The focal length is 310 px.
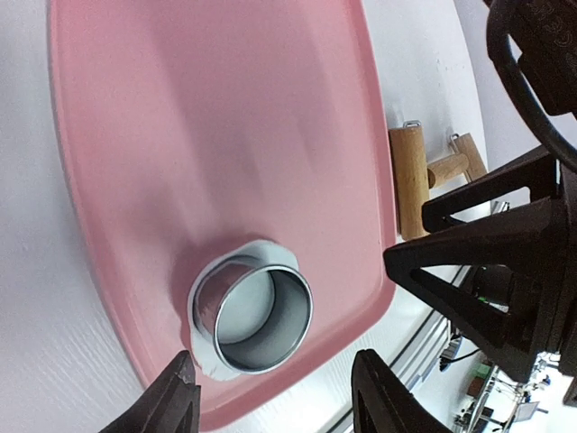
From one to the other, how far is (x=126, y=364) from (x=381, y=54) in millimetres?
309

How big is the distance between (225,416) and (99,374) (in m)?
0.091

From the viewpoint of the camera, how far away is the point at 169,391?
0.065 m

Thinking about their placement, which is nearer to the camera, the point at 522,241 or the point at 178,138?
the point at 522,241

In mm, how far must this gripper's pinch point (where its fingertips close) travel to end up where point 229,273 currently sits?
71

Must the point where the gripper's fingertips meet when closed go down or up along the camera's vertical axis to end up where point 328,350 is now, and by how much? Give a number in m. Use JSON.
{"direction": "down", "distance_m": 0.061}

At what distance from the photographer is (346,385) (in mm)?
261

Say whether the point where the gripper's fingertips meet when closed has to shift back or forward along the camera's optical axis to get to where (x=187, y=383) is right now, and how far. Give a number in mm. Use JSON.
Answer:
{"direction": "back", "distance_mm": 19}

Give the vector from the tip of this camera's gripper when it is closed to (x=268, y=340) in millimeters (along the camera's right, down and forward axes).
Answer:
(-8, 27, 83)

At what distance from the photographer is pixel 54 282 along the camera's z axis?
11.7 cm

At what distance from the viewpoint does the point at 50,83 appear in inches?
4.20

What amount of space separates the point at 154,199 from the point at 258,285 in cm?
7.9

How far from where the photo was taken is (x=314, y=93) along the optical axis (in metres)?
0.201

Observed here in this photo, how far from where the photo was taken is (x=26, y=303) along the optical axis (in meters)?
0.107

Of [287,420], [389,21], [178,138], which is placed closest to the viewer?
[178,138]

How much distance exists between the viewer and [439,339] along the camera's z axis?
366mm

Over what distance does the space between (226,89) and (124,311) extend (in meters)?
0.132

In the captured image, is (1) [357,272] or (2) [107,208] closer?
(2) [107,208]

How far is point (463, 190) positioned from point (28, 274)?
8.37 inches

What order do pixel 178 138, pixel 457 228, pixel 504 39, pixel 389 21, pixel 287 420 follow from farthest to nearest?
1. pixel 389 21
2. pixel 287 420
3. pixel 178 138
4. pixel 457 228
5. pixel 504 39

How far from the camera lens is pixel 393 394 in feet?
0.215

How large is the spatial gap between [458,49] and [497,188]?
38.8cm

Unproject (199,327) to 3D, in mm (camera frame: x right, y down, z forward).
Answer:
(-46, 66, 160)

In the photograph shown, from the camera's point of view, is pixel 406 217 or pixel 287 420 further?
pixel 406 217

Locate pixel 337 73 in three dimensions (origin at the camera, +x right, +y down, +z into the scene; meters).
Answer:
(0.043, -0.104, 0.214)

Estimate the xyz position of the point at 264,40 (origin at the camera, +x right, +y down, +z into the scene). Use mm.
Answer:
(-10, -107, 173)

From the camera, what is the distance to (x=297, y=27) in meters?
0.187
